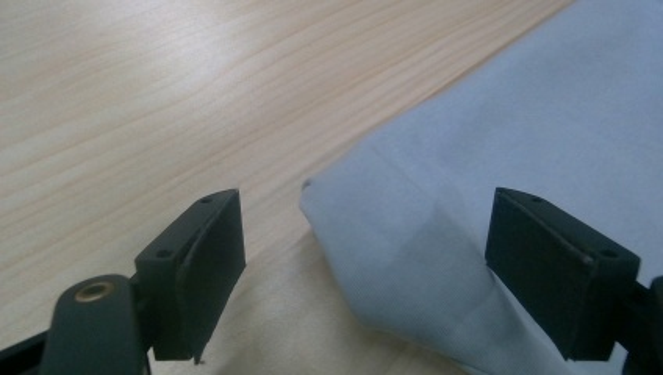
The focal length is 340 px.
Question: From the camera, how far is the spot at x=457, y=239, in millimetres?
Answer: Close to 94 mm.

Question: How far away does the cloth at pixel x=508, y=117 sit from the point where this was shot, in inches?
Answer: The depth is 6.4 in.

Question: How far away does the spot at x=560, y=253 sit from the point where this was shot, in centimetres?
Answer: Somewhere near 7.1 cm.

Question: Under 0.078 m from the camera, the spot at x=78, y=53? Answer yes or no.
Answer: no

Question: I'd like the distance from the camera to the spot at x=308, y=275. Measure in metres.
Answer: The spot at x=308, y=275 sits about 0.122 m away.

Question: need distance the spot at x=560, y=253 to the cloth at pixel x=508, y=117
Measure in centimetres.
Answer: About 11.0 cm.

